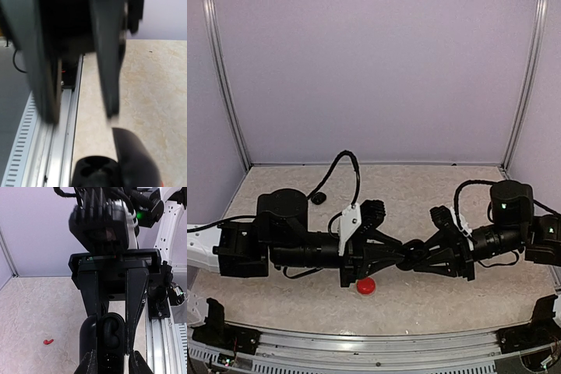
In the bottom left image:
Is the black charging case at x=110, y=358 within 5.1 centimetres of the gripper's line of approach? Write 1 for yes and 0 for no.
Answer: 1
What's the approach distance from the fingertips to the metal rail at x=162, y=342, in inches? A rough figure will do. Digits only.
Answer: 8
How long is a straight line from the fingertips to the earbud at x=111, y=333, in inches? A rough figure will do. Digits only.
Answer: 1
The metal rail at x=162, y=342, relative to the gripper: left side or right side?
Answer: right
